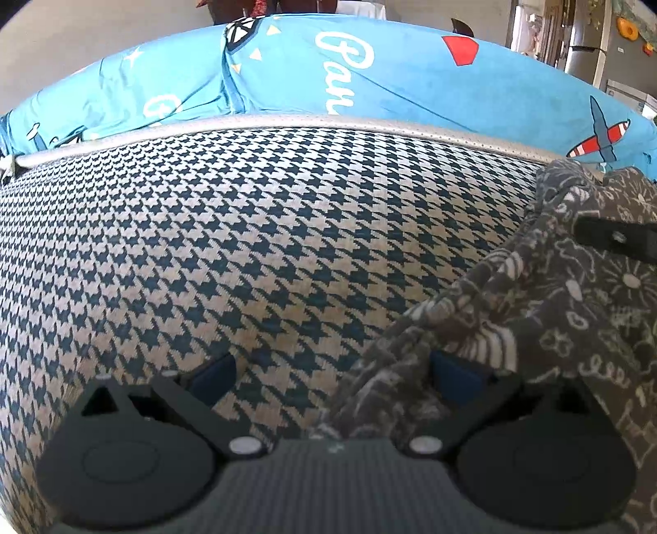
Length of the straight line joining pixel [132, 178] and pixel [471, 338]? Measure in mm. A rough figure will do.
376
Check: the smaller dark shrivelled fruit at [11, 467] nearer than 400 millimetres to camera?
Not in view
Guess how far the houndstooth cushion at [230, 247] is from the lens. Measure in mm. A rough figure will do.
218
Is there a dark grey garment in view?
Yes
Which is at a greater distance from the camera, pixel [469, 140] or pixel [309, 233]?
pixel [469, 140]
